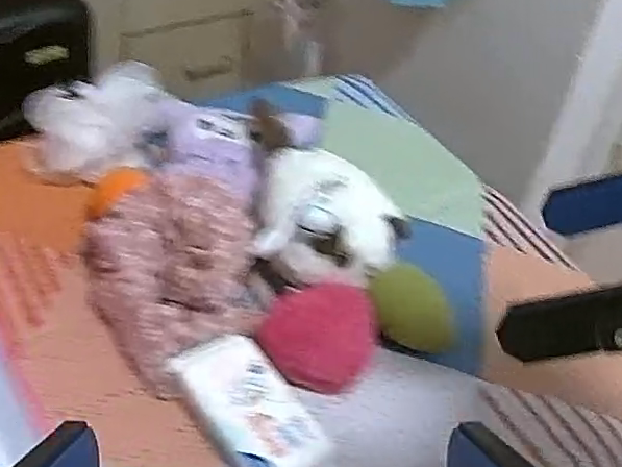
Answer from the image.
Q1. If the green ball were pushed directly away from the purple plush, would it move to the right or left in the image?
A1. Right.

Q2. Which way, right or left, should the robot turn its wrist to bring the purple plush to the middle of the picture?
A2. Left.

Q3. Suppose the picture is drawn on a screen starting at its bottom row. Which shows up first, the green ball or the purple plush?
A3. The green ball.

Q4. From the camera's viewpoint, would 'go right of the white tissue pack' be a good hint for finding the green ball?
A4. Yes.

